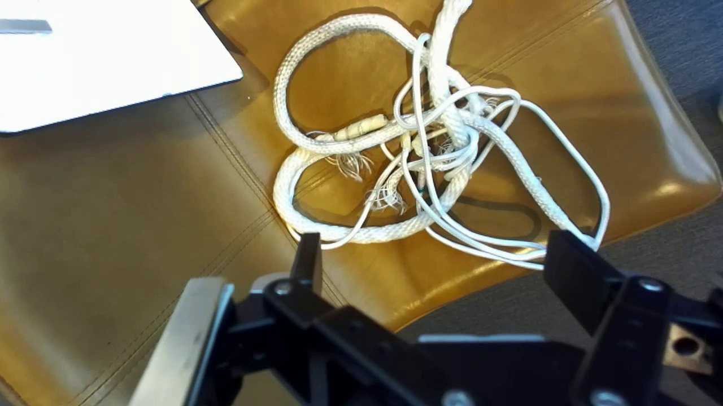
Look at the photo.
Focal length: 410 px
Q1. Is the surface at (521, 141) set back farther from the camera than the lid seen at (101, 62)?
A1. Yes.

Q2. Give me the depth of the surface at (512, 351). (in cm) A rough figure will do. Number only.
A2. 9

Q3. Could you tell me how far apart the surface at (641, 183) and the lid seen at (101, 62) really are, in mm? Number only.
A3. 500

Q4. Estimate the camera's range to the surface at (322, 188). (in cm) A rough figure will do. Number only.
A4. 48

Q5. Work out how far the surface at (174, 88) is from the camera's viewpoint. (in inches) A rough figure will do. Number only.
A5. 13

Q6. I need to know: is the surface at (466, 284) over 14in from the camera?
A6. Yes.

